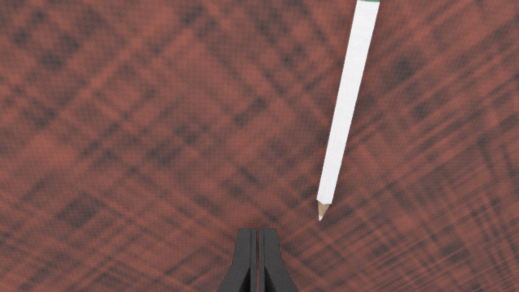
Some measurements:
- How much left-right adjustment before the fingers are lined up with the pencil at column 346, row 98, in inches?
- Looks like 1.2 inches to the right.
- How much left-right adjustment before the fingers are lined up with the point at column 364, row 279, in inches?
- Looks like 2.5 inches to the right.
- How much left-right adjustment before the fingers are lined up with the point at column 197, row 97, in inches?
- Looks like 0.8 inches to the left.
